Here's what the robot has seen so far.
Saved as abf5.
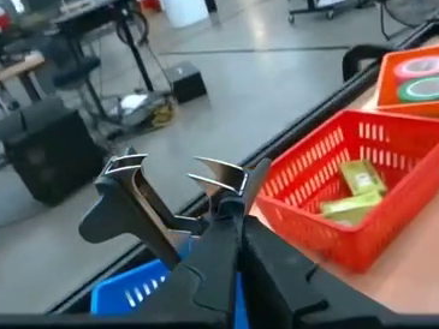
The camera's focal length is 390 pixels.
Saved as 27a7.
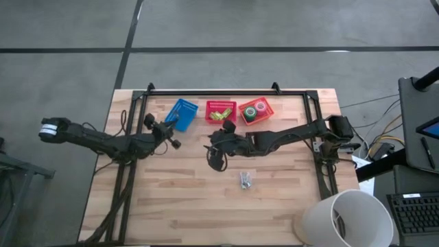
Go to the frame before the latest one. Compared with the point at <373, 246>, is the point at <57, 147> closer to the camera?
No
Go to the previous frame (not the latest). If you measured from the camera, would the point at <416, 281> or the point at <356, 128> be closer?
The point at <416, 281>
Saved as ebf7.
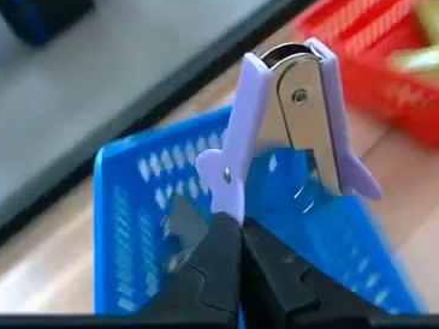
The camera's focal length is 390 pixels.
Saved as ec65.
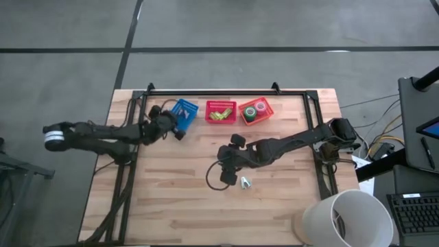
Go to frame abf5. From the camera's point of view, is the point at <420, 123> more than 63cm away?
No
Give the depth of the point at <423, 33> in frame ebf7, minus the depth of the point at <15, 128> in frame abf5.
-190.6cm
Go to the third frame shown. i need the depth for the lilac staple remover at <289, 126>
13.2cm
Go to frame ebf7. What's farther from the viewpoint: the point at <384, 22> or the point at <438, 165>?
The point at <384, 22>
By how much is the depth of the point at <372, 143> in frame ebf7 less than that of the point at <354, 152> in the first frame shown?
19.0cm
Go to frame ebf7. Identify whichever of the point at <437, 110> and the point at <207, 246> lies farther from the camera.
The point at <437, 110>
